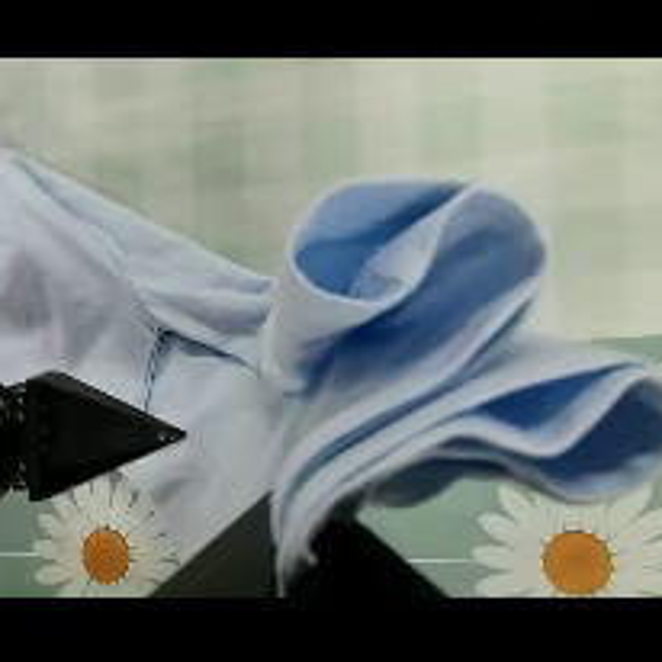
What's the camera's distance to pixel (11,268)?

53.0 cm, roughly.

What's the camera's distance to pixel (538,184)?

47.9 cm, roughly.

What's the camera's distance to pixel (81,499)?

52.5 cm, roughly.

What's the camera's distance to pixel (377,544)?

15.6 cm, roughly.

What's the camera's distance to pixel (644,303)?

45.8 cm, roughly.

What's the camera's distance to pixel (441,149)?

49.4 cm, roughly.

